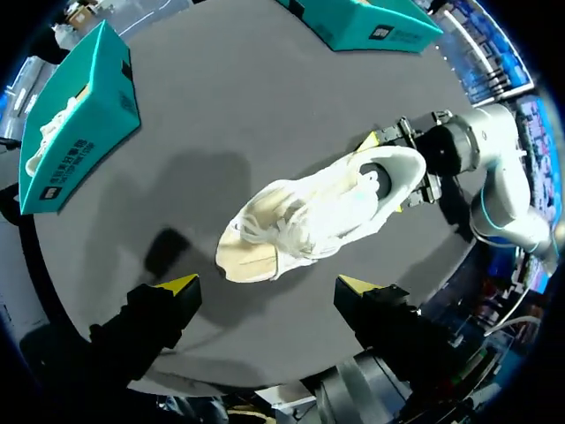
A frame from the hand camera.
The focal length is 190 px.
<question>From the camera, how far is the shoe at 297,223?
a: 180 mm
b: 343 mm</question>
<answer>a</answer>
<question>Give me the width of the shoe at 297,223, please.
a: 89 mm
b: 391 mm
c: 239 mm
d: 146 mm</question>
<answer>a</answer>
